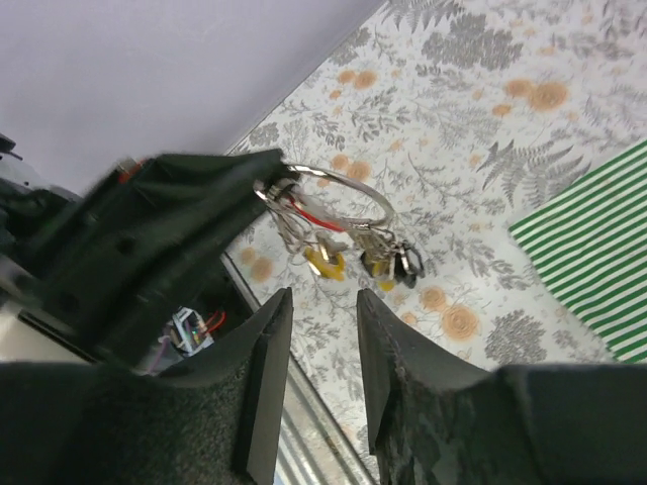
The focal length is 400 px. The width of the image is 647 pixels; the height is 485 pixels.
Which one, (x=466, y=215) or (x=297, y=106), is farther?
(x=297, y=106)

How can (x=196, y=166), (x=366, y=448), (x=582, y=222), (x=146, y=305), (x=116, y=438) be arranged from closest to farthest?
(x=116, y=438) < (x=146, y=305) < (x=196, y=166) < (x=582, y=222) < (x=366, y=448)

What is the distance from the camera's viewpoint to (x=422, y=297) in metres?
0.471

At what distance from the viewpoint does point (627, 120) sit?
0.448 metres

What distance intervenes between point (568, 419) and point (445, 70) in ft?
2.116

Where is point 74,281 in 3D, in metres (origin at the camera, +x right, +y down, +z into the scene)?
(-0.104, 0.014, 0.161)

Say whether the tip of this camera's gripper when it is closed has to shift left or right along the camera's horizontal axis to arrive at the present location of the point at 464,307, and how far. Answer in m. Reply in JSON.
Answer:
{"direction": "right", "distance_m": 0.156}

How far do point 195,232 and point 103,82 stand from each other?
576 mm

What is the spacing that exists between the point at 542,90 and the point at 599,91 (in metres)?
0.064

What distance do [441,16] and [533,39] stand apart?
0.533ft

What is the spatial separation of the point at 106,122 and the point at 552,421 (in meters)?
0.763

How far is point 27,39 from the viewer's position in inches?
20.95

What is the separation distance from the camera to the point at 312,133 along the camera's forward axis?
2.156 feet

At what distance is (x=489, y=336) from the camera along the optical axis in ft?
1.386

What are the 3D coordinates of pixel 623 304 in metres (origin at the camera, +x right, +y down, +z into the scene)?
(0.282, 0.055, 0.373)

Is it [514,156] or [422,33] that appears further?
[422,33]

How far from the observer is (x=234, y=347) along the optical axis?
3.52 inches

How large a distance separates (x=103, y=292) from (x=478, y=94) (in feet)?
1.776

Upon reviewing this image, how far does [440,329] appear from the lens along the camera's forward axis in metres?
0.448

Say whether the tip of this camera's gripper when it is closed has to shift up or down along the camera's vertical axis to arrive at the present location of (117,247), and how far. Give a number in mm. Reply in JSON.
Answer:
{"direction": "up", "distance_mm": 19}

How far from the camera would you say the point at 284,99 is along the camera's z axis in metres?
0.725

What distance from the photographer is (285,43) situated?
2.399 feet

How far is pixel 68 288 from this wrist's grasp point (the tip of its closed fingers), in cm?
10.5

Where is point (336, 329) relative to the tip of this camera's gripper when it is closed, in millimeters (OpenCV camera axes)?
(12, 86, 353)

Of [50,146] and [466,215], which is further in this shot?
[50,146]

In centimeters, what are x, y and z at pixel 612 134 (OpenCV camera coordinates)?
(32.8, -12.9, 45.0)

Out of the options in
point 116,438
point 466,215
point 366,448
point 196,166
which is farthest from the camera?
point 466,215
